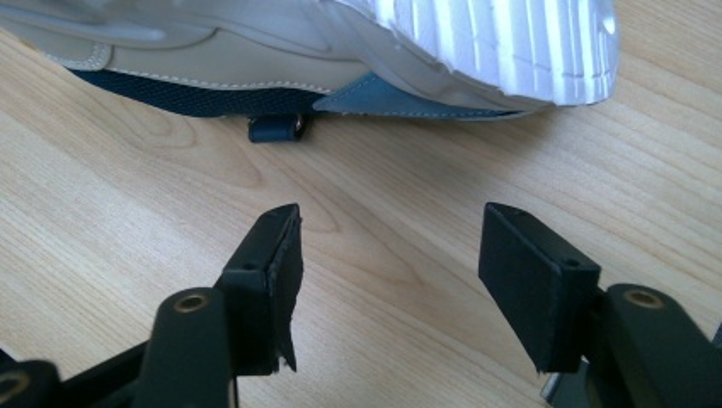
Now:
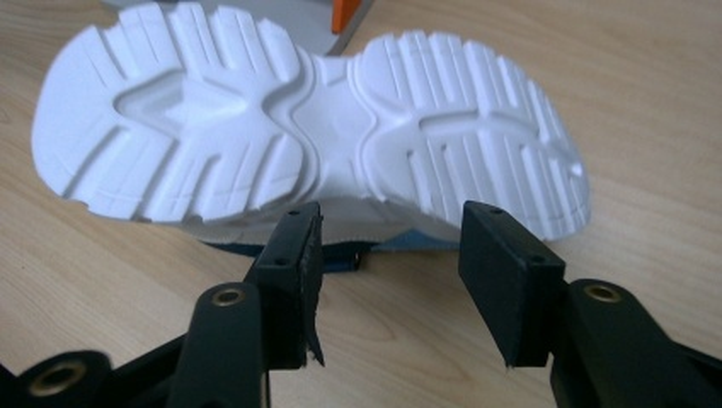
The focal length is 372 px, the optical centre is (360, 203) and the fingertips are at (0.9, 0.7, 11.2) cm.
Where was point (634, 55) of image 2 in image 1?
out of view
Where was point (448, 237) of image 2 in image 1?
[422, 91]
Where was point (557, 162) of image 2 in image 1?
[588, 4]
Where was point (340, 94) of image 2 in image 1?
out of view
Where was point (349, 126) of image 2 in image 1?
out of view
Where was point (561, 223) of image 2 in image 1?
[578, 84]
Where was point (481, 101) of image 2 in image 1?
out of view
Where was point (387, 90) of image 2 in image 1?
out of view
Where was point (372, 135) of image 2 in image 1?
out of view
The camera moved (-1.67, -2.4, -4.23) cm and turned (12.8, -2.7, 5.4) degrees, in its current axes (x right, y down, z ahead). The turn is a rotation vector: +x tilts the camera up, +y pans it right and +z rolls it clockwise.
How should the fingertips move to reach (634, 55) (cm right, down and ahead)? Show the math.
In image 1: out of view, so can't triangulate
Estimated depth: about 23.0 cm
Right of the camera: about 17.2 cm
Down from the camera: about -9.3 cm
Offset = (right, down, depth) - fingertips = (17.2, -9.3, 23.0) - (0.9, 0.7, 11.2) = (16.3, -10.0, 11.8) cm
Between the fingers? no
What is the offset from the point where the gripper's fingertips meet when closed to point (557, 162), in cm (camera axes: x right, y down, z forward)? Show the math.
In image 1: (588, 4)
Lens distortion: small
With the camera's turn undone = (588, 4) rotated by (-12.8, 2.7, -5.4) degrees = (575, 78)
Disparity in y = 78 - 162 = -84 px
Pixels from centre = 78 - 203 = -125 px
Depth = (focal length * move down - pixels from centre * move ahead) / disparity = (372 * (-2.4) - (-125) * (-4.23)) / (-84) = (-892.8 - 528.75) / (-84) = -1421.55 / (-84) = 16.9 cm
Right of the camera = (x - centre x) * depth / focal length = (557 - 360) * 16.9 / 372 = 8.9 cm
Down from the camera = (y - centre y) * depth / focal length = (162 - 203) * 16.9 / 372 = -1.9 cm
Offset = (right, down, depth) - fingertips = (8.9, -1.9, 16.9) - (0.9, 0.7, 11.2) = (8.0, -2.6, 5.7) cm
Between the fingers? no
